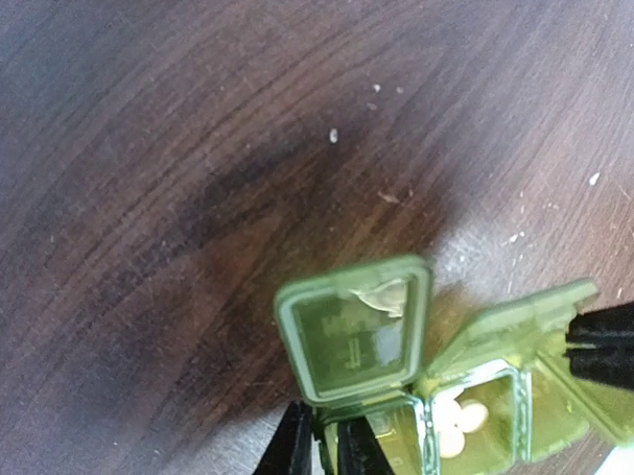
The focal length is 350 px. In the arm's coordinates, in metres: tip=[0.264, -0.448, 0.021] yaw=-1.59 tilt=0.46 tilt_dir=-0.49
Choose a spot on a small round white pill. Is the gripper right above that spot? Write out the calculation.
Small round white pill: pixel (473, 417)
Spot straight below the gripper: (325, 417)
Gap right in the picture: about 0.042 m
Gap up in the picture: about 0.000 m
Picture right, in the arm's axes = (cos(yaw), sin(yaw)) = (cos(-1.59), sin(-1.59)) = (-0.019, -1.000)
Picture up, in the arm's axes = (-sin(yaw), cos(yaw)) = (1.000, -0.019)
Move = gap right * picture right + gap up * picture up = 0.042 * (-0.019, -1.000) + 0.000 * (1.000, -0.019) = (-0.001, -0.042) m
New position = tip + move = (0.264, -0.448) + (-0.001, -0.042) = (0.263, -0.490) m
Length of the move = sqrt((-0.001)^2 + (-0.042)^2) = 0.042 m
Lined up (within 0.02 m)? 0.042 >= 0.02, so no
